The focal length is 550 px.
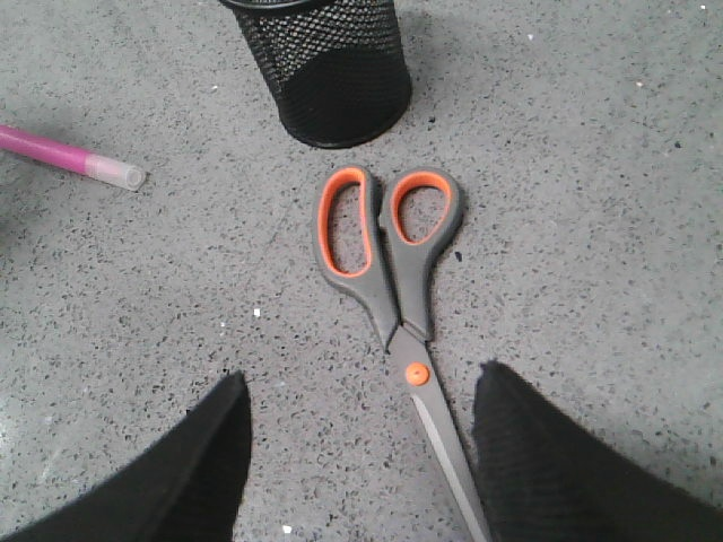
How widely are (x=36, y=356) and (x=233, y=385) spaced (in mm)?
234

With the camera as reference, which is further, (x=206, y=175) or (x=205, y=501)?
(x=206, y=175)

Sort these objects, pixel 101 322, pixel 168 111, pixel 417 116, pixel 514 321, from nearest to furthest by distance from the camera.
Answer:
pixel 514 321 → pixel 101 322 → pixel 417 116 → pixel 168 111

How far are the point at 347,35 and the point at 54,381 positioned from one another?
8.78 inches

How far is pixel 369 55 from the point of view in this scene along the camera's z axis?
0.935 ft

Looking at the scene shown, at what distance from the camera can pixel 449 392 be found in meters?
0.237

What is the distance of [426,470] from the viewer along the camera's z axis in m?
0.223

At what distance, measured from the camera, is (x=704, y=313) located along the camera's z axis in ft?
0.763

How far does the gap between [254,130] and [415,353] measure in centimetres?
17.8

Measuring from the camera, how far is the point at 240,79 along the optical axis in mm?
364

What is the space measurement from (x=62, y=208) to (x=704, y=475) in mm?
352

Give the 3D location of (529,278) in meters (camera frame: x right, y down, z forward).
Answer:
(0.076, 0.009, 0.256)

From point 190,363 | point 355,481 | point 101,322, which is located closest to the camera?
point 355,481

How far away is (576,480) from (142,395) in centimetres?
23.7

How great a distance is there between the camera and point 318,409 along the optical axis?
0.245m

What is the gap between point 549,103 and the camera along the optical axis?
0.305 metres

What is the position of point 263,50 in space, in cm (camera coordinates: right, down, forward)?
(-5.1, -10.4, 27.6)

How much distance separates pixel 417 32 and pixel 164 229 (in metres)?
0.200

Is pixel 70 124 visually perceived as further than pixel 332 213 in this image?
Yes

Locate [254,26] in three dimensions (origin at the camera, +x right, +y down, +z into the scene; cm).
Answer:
(-5.2, -10.8, 25.9)

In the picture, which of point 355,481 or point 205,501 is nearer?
point 205,501

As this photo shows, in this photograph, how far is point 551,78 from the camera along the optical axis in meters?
0.314

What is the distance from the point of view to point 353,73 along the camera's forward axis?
28.8 centimetres
